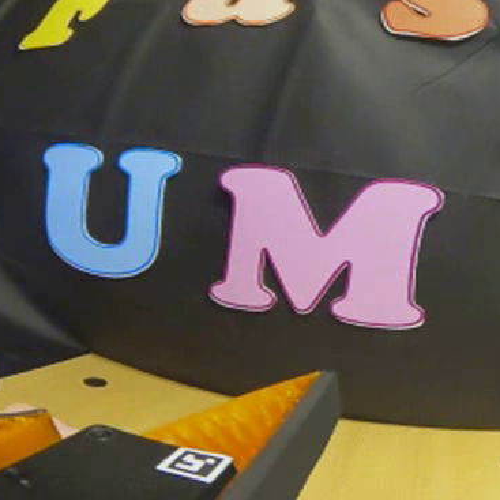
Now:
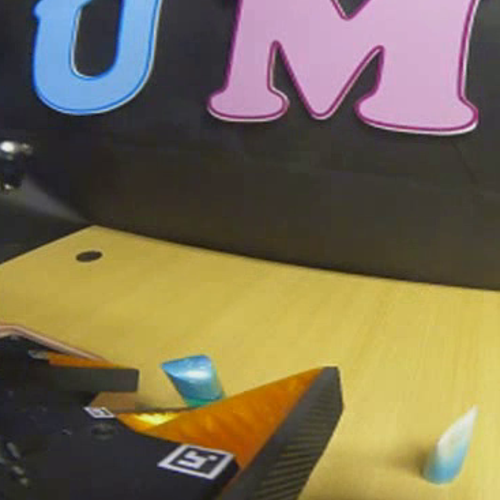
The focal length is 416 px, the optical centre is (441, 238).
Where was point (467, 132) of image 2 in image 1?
[416, 327]
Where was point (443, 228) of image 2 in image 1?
[399, 396]
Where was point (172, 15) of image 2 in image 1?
[174, 204]
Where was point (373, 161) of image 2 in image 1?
[343, 342]
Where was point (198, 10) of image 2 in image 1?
[196, 203]
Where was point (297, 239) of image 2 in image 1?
hidden
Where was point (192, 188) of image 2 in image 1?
[193, 348]
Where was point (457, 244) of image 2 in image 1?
[410, 407]
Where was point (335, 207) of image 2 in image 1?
hidden
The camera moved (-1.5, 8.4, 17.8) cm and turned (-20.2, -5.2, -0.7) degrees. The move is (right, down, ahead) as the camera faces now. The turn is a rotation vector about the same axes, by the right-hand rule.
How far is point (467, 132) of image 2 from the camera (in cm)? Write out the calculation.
Match in image 1: (416, 327)
Lens distortion: too large to triangulate
Depth ≈ 54.7 cm
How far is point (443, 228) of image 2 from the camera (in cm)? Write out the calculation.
Match in image 1: (399, 396)
Lens distortion: too large to triangulate
Depth ≈ 63.1 cm
